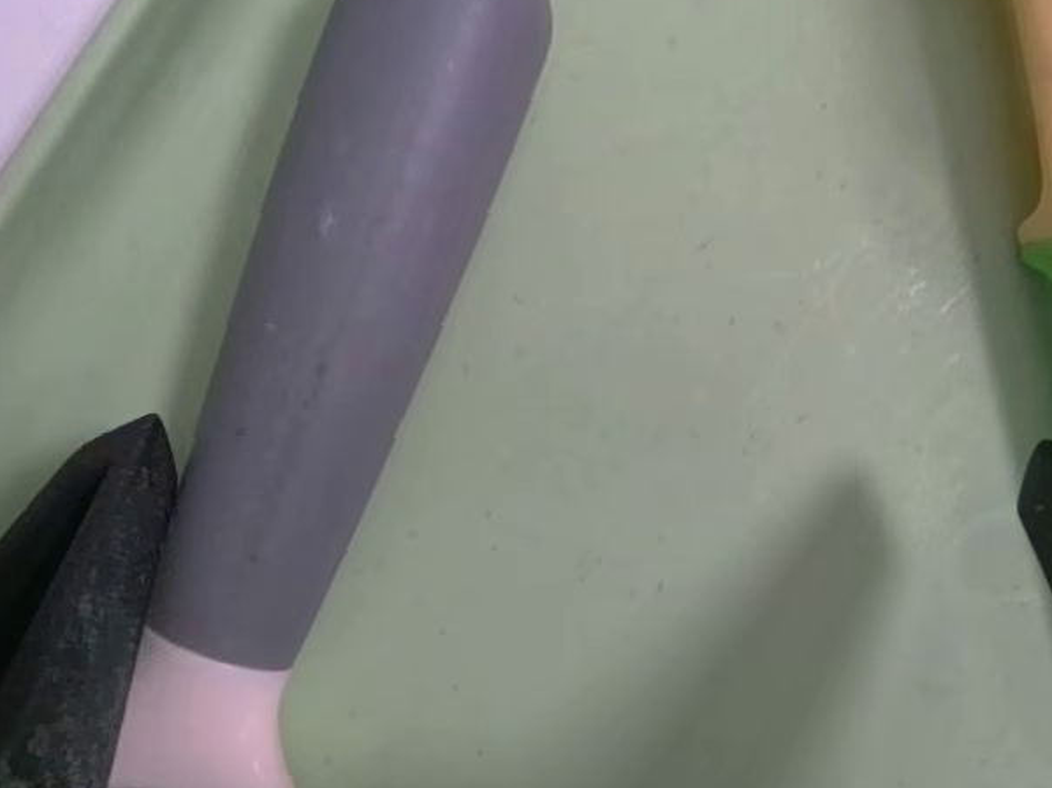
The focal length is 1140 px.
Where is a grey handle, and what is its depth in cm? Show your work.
Pixel: (435, 36)
Opposite edges: (252, 251), (442, 320)
Size in pixels = √((442 − 252)² + (320 − 251)²) = 202 px
True size ≈ 2.2 cm
Distance = focal length × true size ÷ size in pixels = 1140 × 2.2 ÷ 202 = 12.4 cm
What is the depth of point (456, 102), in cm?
12.0
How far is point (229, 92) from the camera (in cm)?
13.7
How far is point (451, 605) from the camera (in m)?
0.141
